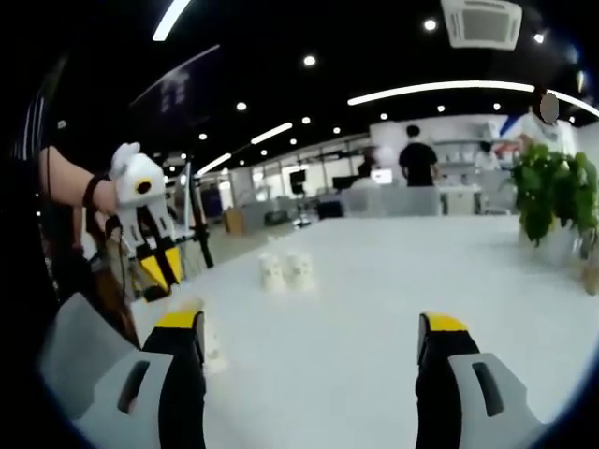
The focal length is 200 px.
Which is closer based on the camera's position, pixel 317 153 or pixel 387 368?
pixel 387 368

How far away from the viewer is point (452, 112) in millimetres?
3293

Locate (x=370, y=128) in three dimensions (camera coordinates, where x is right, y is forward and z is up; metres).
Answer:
(1.615, 4.725, 2.666)

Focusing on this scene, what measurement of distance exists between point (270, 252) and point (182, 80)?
81.5 centimetres

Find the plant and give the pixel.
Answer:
(552, 201)

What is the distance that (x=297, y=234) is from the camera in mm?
1042

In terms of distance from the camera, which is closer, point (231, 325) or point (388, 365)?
point (388, 365)

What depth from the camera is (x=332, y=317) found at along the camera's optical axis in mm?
330

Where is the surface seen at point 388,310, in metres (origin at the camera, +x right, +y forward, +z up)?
(0.141, 0.315, -0.149)

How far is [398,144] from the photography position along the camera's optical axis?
4373 millimetres

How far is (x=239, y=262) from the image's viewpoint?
712mm

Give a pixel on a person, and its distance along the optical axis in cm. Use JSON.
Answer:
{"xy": [416, 160], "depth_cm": 208.7}

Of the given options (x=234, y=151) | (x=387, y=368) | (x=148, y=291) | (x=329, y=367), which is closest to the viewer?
(x=387, y=368)

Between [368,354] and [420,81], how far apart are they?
4034mm

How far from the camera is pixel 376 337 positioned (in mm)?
256

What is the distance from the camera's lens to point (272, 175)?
5.648 metres

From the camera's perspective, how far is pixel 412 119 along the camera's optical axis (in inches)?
157.07

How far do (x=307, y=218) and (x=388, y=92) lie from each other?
3.786 meters

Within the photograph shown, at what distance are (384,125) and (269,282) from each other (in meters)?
5.305
